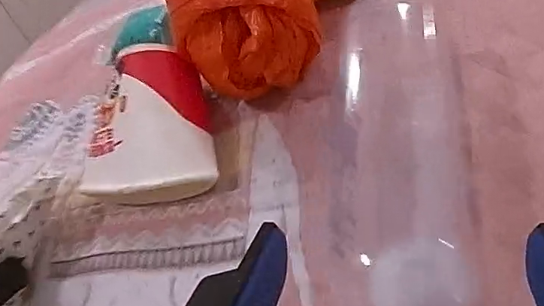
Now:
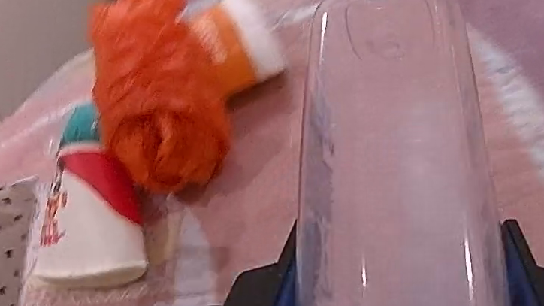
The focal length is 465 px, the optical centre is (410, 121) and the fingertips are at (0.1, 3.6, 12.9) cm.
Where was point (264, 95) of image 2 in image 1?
[349, 2]
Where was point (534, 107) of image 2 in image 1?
out of view
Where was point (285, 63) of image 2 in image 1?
out of view
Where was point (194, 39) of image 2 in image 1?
out of view
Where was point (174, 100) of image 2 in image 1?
out of view
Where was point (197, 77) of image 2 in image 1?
out of view
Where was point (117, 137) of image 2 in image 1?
[193, 33]
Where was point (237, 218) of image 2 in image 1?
[321, 127]
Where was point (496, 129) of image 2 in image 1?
out of view
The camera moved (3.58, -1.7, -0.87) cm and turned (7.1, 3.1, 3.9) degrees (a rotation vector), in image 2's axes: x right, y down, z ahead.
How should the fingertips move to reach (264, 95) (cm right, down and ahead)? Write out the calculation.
Match in image 1: (349, 2)
Lens distortion: small
Without the rotation = (349, 2) rotated by (-7.1, -3.1, -3.9) degrees = (319, 66)
Parallax in x = 319 - 264 = 55 px
Pixels from centre = 319 - 410 = -91 px
Depth = (focal length · move right - pixels from centre · move ahead) / parallax = (465 · 3.58 - (-91) · (-0.87)) / 55 = (1664.7 - 79.17) / 55 = 1585.53 / 55 = 28.8 cm
Right of the camera ≈ -9.3 cm
Down from the camera ≈ -1.7 cm
From the fingertips = (right, down, depth) - fingertips = (-9.3, -1.7, 28.8) - (0.1, 3.6, 12.9) = (-9.4, -5.3, 15.9) cm
Between the fingers? no
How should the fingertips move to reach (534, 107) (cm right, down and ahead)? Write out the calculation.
Match in image 1: out of view, so can't triangulate
Depth by eye ≈ 23.1 cm
Right of the camera = (x - centre x) · depth / focal length = (534 - 410) · 23.1 / 465 = 6.2 cm
Down from the camera = (y - centre y) · depth / focal length = (107 - 121) · 23.1 / 465 = -0.7 cm
From the fingertips = (right, down, depth) - fingertips = (6.2, -0.7, 23.1) - (0.1, 3.6, 12.9) = (6.1, -4.3, 10.2) cm
Between the fingers? no
